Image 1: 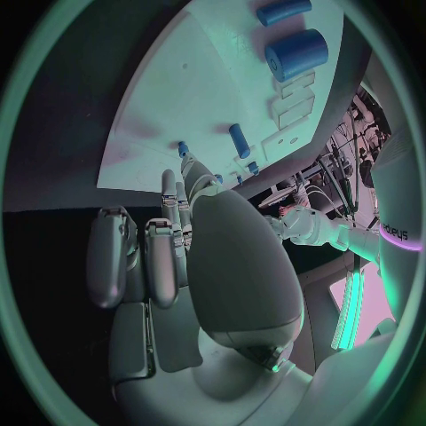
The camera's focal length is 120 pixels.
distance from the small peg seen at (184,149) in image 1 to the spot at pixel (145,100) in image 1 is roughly 6.8 centimeters
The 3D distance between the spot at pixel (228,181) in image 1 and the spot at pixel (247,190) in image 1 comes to 24.2 centimeters.
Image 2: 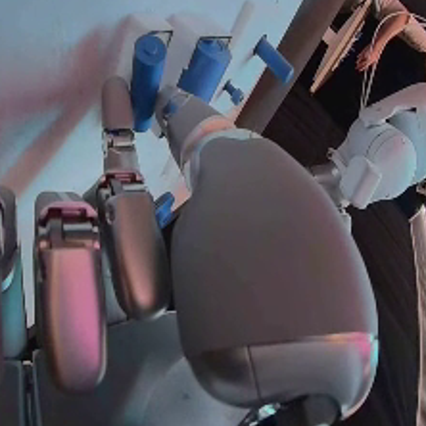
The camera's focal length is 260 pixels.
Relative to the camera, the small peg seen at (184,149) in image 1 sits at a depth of 14.1 centimeters.
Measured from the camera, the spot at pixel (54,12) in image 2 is 7.0 centimeters away.
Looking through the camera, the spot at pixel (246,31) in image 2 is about 19.6 centimeters away.
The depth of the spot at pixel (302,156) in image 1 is 37.0 centimeters.
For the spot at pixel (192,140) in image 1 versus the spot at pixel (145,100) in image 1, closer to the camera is the spot at pixel (145,100) in image 1.
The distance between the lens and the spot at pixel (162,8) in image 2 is 11.4 centimeters.
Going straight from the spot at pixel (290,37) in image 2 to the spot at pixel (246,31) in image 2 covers 20.1 centimeters.
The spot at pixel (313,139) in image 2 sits 208.0 centimeters from the camera.
